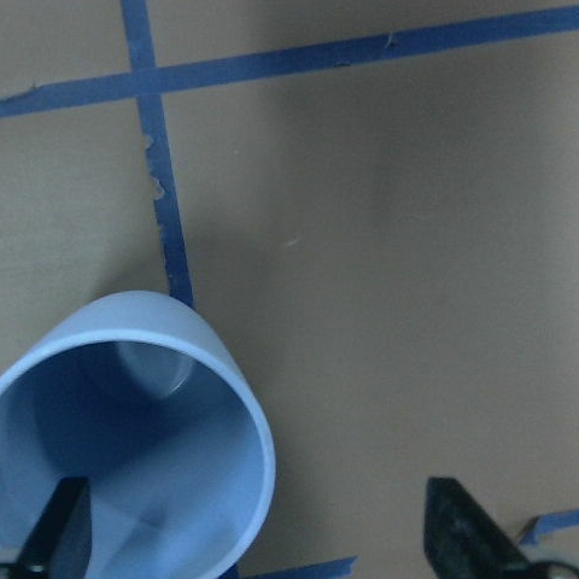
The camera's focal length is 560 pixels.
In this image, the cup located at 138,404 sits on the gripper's left.
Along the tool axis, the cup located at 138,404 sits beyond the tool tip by 8.6 centimetres.
